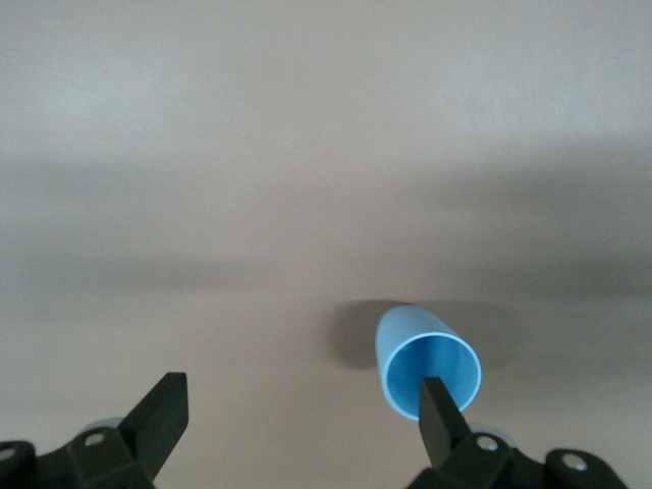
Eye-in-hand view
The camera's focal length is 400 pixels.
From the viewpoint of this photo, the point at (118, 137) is 0.36 m away.
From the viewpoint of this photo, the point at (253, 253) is 0.39 m away.
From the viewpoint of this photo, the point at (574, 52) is 0.34 m away.
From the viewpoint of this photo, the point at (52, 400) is 0.43 m away.
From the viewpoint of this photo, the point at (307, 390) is 0.43 m away.
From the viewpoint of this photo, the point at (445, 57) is 0.34 m away.
